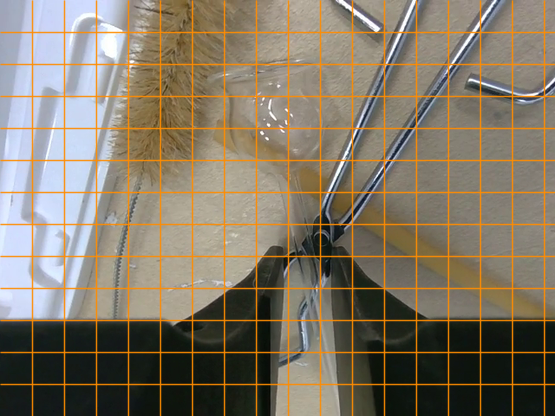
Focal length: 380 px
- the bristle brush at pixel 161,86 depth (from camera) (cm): 13.6
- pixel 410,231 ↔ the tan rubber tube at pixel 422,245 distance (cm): 0.8
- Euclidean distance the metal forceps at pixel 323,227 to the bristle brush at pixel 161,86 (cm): 7.7
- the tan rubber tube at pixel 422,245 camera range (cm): 14.4
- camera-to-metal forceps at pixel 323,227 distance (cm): 14.5
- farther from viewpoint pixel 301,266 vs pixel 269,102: pixel 301,266
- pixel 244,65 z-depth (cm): 13.1
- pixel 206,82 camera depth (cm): 13.5
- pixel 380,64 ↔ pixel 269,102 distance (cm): 4.0
